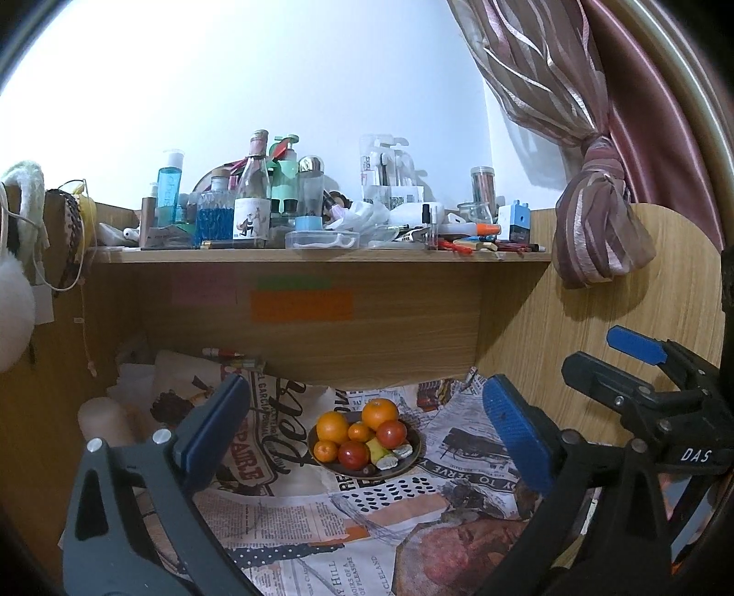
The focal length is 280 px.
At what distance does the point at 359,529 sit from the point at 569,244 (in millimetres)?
445

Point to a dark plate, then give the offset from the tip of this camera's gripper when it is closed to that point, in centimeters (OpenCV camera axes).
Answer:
[408,460], offset (6.6, 22.9, 26.1)

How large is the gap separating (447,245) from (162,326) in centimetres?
56.7

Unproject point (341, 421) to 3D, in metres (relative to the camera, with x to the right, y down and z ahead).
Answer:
(-0.042, 0.205, 0.426)

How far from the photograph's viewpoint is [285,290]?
539 millimetres

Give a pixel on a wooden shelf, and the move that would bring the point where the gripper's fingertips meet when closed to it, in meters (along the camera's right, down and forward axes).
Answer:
(321, 255), offset (-0.054, -0.083, 0.199)

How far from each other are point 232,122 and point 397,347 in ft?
2.02

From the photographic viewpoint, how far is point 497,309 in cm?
58.7

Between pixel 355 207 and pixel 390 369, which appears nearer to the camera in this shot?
pixel 355 207

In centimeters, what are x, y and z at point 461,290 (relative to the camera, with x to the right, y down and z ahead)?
(22.1, -1.2, 63.5)

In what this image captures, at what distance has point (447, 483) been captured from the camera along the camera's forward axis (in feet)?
1.14

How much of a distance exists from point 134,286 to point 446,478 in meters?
0.68

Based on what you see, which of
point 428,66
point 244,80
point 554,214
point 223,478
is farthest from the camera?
point 428,66

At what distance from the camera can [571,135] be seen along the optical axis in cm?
30.4

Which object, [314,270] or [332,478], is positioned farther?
[314,270]

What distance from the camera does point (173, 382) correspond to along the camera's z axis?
372mm

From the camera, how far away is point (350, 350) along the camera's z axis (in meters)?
0.59

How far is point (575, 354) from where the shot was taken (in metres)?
0.11

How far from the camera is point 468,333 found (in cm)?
65.8
